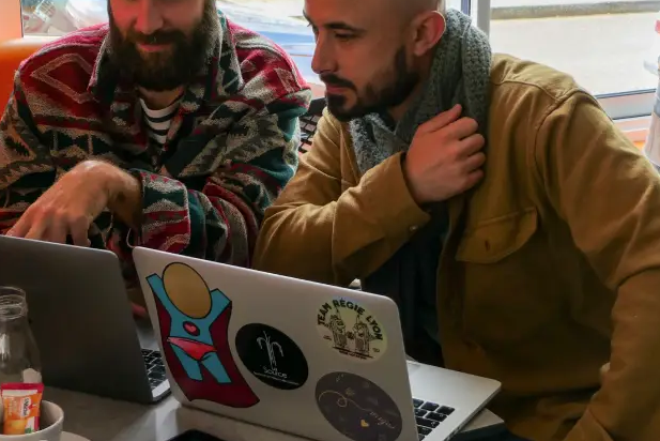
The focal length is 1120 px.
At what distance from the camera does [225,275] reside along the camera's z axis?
46.0 inches

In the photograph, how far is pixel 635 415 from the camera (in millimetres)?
1295

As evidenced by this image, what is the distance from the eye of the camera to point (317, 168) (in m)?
1.70

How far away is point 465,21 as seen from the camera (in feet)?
5.12

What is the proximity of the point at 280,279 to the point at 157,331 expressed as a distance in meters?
0.21

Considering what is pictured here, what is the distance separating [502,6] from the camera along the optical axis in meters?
2.99

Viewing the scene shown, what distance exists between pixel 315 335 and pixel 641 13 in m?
2.39

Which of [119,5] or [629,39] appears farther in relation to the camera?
[629,39]

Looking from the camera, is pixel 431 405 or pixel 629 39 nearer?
pixel 431 405

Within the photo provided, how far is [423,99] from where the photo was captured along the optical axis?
1.53 metres

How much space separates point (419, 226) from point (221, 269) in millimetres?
392

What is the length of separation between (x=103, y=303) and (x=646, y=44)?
240 centimetres

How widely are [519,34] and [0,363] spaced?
6.85ft

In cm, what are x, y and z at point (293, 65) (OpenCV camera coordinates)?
(-6, -26, 190)

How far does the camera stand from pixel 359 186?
4.97 ft

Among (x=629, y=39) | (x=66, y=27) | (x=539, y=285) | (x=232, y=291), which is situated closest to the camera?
(x=232, y=291)

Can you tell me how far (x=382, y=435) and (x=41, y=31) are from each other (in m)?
1.59

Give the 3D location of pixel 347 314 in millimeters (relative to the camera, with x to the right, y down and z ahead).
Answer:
(17, 92, 1106)

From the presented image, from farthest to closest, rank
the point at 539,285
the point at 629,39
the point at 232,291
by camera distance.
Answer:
the point at 629,39 → the point at 539,285 → the point at 232,291

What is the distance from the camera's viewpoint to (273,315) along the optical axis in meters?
1.17

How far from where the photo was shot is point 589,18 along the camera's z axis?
315 cm

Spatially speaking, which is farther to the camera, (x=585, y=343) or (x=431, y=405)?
(x=585, y=343)

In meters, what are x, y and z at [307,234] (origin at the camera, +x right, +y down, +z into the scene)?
(-0.03, 0.02, 1.57)
